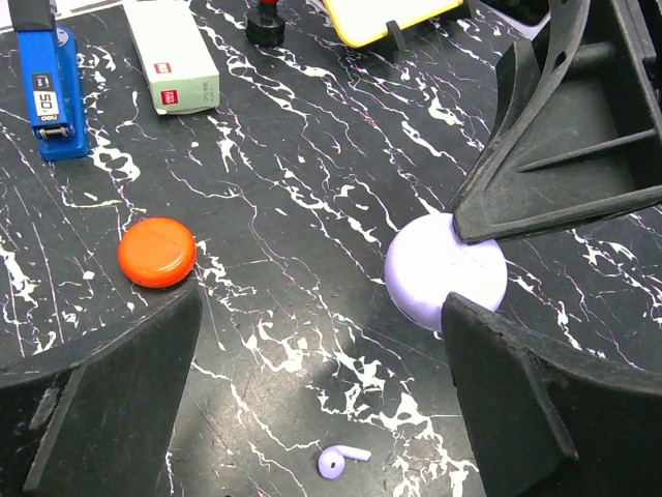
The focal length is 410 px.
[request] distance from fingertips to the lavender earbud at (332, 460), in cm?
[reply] 13.2 centimetres.
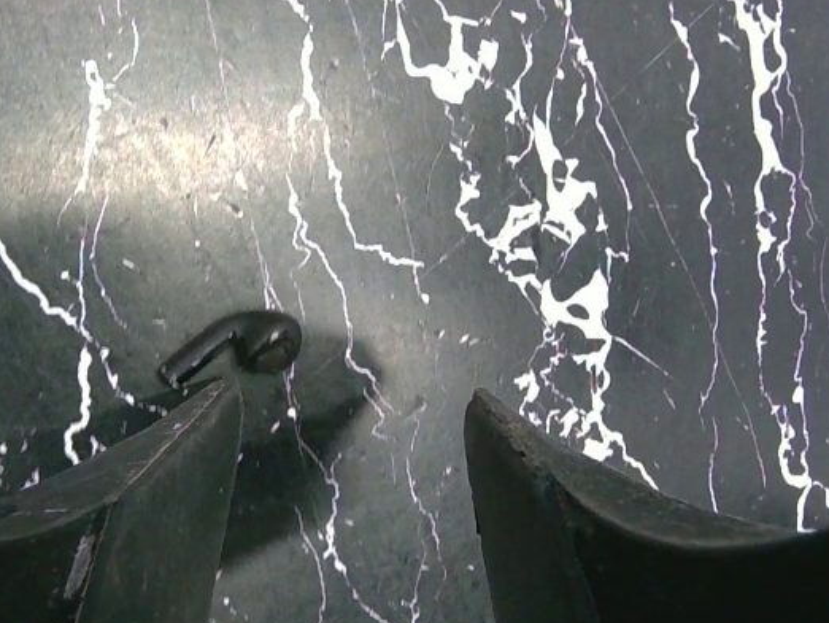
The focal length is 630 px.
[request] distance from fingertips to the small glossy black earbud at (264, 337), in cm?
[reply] 2.5 centimetres.
